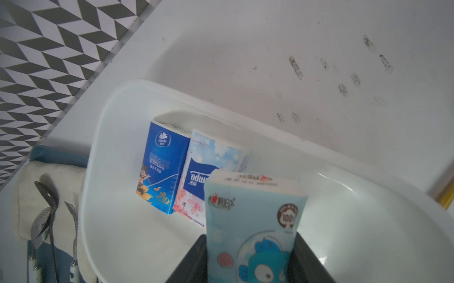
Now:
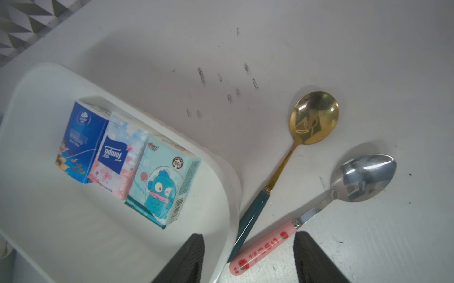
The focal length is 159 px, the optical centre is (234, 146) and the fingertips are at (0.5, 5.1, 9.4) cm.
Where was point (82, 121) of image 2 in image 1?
[162, 143]
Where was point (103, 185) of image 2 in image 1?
[192, 218]
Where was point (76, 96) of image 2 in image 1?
[152, 114]
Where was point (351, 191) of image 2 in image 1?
out of view
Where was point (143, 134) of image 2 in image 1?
[236, 152]
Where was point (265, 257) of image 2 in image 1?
out of view
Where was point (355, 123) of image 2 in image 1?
out of view
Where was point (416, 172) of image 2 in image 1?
out of view
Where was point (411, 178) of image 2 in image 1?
out of view
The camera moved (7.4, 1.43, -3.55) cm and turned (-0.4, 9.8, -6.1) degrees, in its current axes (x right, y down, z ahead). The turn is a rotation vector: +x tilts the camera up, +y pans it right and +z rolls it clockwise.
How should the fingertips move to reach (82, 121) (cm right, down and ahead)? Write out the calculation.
Match in image 1: (162, 143)
Lens distortion: small
With the camera's turn undone = (162, 143) rotated by (0.4, -9.8, 6.1) degrees = (127, 132)
Disparity in x = 127 - 82 = 45 px
Pixels from centre = 127 - 234 = -107 px
Depth = (focal length * move right - pixels from centre * move ahead) / disparity = (159 * 7.4 - (-107) * (-3.55)) / 45 = (1176.6 - 379.85) / 45 = 796.75 / 45 = 17.7 cm
Right of the camera ~ -17.1 cm
Down from the camera ~ -2.6 cm
From the fingertips = (right, down, depth) - fingertips = (-17.1, -2.6, 17.7) - (0.5, 5.1, 9.4) = (-17.6, -7.7, 8.3) cm
Between the fingers? no
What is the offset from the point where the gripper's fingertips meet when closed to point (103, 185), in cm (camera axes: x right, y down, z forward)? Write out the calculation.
Match in image 1: (192, 218)
Lens distortion: small
With the camera's turn undone = (192, 218) rotated by (0.4, -9.8, 6.1) degrees = (153, 215)
Disparity in x = 153 - 103 = 50 px
Pixels from centre = 153 - 234 = -81 px
Depth = (focal length * move right - pixels from centre * move ahead) / disparity = (159 * 7.4 - (-81) * (-3.55)) / 50 = (1176.6 - 287.55) / 50 = 889.05 / 50 = 17.8 cm
Right of the camera ~ -14.8 cm
Down from the camera ~ 4.1 cm
From the fingertips = (right, down, depth) - fingertips = (-14.8, 4.1, 17.8) - (0.5, 5.1, 9.4) = (-15.3, -1.0, 8.4) cm
Between the fingers? no
